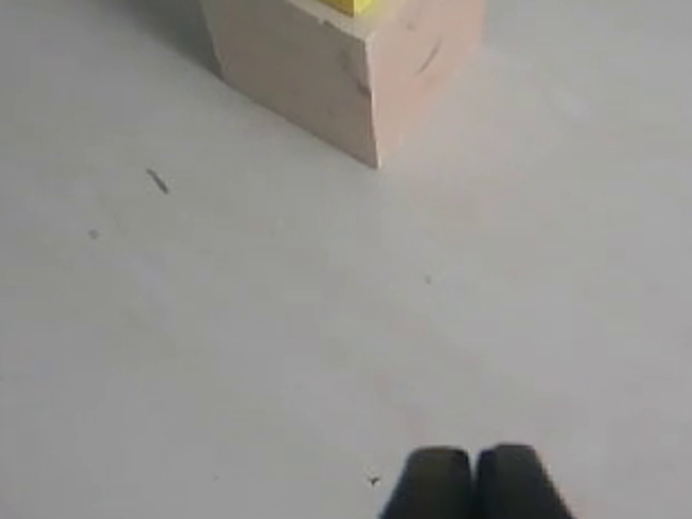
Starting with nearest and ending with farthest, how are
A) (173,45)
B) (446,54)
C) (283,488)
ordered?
(283,488) → (446,54) → (173,45)

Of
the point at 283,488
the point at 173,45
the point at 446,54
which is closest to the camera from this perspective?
the point at 283,488

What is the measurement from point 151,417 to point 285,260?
2.96 inches

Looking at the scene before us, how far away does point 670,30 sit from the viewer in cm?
46.5

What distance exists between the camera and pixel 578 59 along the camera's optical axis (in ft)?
1.511

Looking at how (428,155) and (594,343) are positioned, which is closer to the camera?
(594,343)

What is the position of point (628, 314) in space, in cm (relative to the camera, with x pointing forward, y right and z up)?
(40.3, 10.5, -2.1)

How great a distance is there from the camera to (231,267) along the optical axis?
1.397ft

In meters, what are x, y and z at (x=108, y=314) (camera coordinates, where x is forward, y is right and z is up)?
(0.421, -0.087, -0.020)

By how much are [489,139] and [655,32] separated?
0.092 m

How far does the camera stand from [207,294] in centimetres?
42.2

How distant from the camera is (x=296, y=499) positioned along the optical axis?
0.381 metres

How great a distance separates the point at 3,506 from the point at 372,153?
0.594 feet

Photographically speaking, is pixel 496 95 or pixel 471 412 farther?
pixel 496 95

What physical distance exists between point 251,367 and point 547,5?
206mm

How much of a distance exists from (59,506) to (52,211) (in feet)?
0.385

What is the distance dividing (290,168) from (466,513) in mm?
352

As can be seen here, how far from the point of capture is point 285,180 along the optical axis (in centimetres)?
44.3

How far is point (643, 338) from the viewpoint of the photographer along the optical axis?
1.304ft

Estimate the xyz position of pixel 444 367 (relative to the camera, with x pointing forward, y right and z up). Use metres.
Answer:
(0.399, 0.036, -0.039)

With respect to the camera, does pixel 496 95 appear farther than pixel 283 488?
Yes

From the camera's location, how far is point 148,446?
39.5 cm

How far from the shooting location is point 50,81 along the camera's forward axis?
474mm
